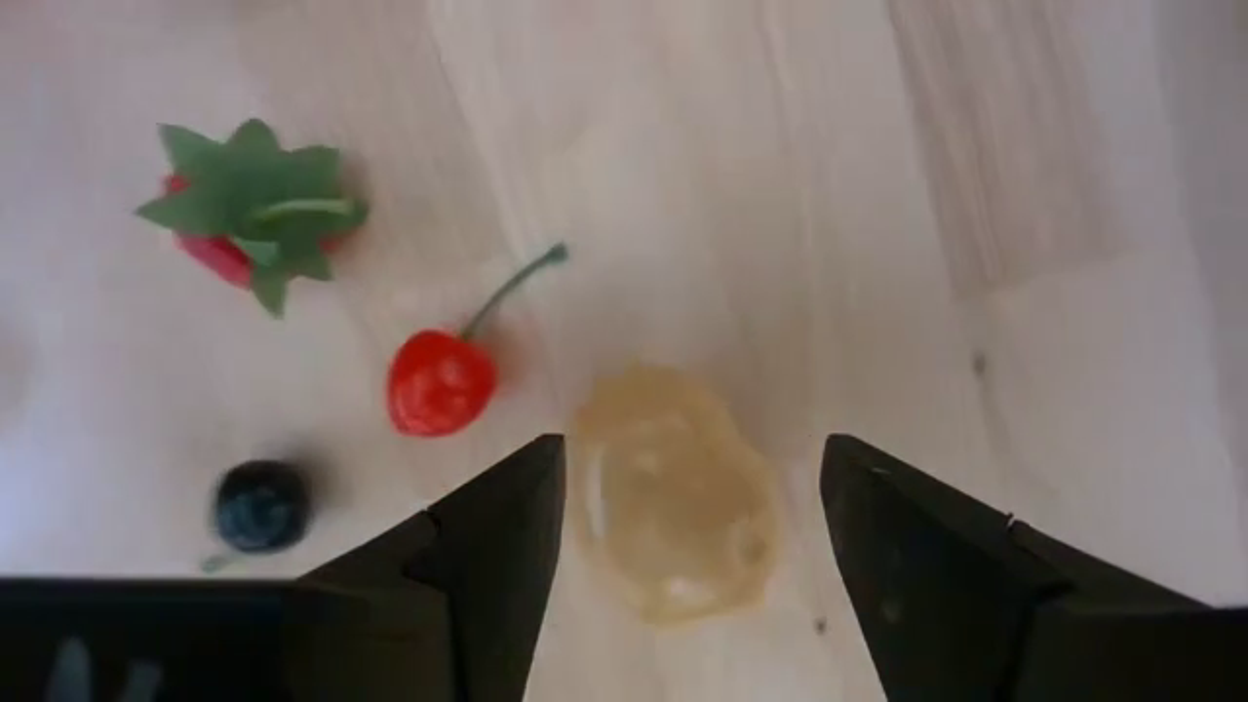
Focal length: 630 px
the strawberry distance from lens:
13.1cm
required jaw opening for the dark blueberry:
2.3cm
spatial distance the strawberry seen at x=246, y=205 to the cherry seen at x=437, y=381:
5.4cm
